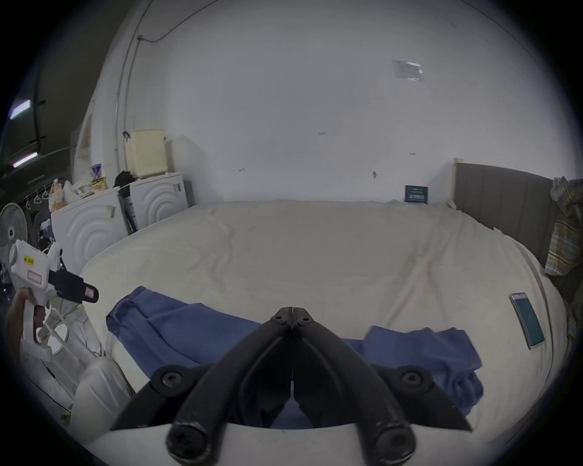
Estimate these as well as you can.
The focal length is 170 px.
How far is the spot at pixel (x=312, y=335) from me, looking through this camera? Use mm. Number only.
74
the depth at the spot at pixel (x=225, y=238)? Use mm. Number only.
618
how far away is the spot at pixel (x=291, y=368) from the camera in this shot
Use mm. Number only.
81
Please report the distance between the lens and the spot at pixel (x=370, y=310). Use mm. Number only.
269
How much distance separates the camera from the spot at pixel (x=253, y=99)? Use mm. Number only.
1042
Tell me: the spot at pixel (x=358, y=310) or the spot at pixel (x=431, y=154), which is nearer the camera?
spot at pixel (x=358, y=310)
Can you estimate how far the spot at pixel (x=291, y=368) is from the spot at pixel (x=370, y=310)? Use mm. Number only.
242
